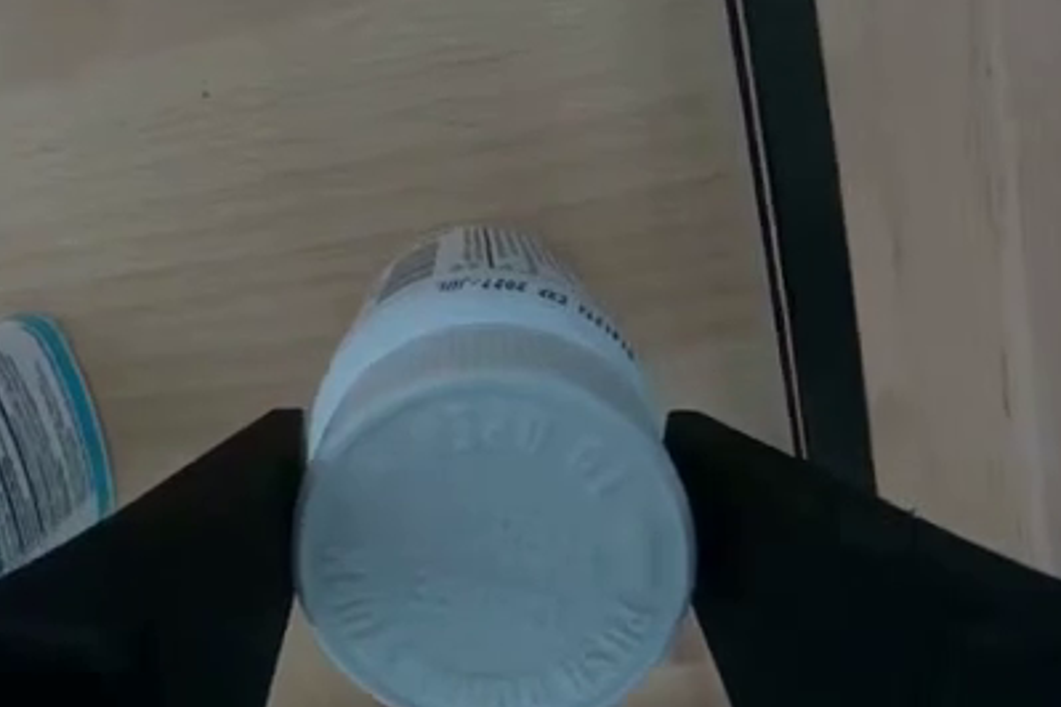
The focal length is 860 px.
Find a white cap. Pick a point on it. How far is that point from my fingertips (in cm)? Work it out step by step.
Where the fingertips would meet: pixel (500, 458), depth ≈ 11.0 cm
White cap: pixel (495, 522), depth ≈ 8.9 cm
Ahead = object depth - fingertip depth = 8.9 - 11.0 = -2.1 cm
Right of the fingertips ≈ -0.2 cm
Down from the fingertips ≈ 0.3 cm
Distance = √(ahead² + right² + down²) = √((-2.1)² + (-0.2)² + 0.3²) = 2.1 cm
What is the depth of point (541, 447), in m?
0.088
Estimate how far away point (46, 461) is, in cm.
16.2
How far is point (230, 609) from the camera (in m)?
0.074
